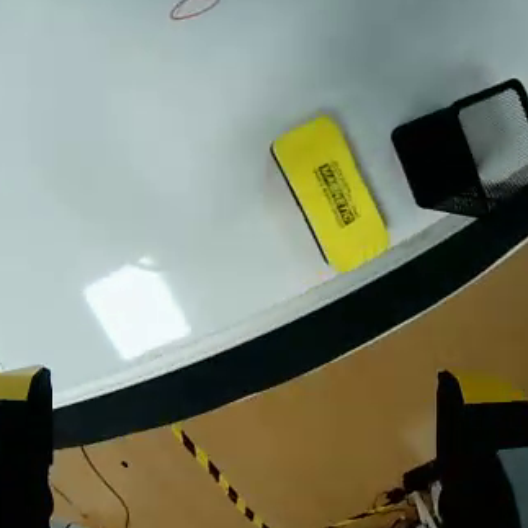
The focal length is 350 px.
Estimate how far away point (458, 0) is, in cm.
24.5
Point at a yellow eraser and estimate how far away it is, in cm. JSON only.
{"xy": [314, 157], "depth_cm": 23.5}
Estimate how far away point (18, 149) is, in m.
0.256
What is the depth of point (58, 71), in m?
0.249
